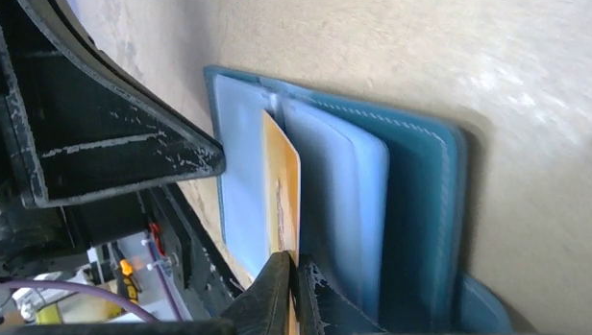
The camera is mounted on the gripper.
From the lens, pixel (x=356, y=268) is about 122 millimetres away.
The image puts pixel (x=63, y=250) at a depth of 345 millimetres.
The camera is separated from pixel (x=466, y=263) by 108 millimetres.
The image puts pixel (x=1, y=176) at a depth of 165 millimetres.
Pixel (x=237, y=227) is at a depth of 215 millimetres.
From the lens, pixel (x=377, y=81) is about 119 millimetres away.
